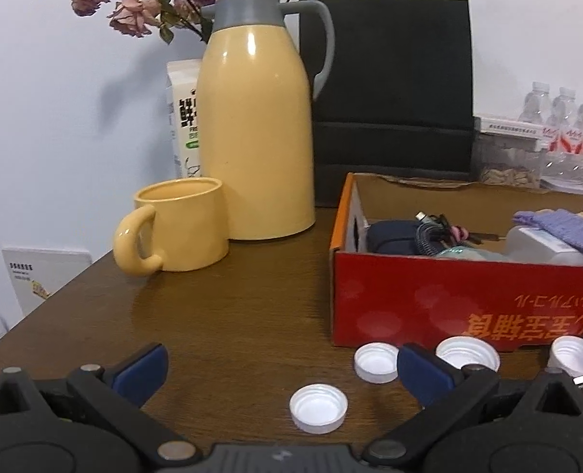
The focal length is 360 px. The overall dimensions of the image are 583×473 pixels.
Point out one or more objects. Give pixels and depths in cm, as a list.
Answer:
- white bottle cap (318, 408): 17.2 cm
- black paper bag (392, 95): 47.1 cm
- yellow mug (175, 232): 33.0 cm
- yellow thermos (254, 128): 37.2 cm

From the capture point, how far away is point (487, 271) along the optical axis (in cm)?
18.5

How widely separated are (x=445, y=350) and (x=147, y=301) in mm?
243

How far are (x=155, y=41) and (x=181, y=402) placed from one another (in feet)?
2.185

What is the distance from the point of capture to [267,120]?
37.2 centimetres

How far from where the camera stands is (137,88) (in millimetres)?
638

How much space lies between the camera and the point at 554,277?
0.177 meters

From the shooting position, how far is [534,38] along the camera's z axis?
0.466 meters

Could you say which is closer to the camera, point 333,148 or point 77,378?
point 77,378

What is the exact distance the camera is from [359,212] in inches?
14.93

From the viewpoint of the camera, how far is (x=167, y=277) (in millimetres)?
339

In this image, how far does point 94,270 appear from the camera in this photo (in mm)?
354

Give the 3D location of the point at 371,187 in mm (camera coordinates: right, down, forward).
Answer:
(92, -57, 406)

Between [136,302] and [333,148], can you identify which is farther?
[333,148]

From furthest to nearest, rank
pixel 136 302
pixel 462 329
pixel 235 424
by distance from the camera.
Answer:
pixel 136 302 > pixel 462 329 > pixel 235 424

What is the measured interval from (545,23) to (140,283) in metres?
0.766

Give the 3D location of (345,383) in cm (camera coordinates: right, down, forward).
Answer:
(3.3, 8.6, 19.9)

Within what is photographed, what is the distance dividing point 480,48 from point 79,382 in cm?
68.2
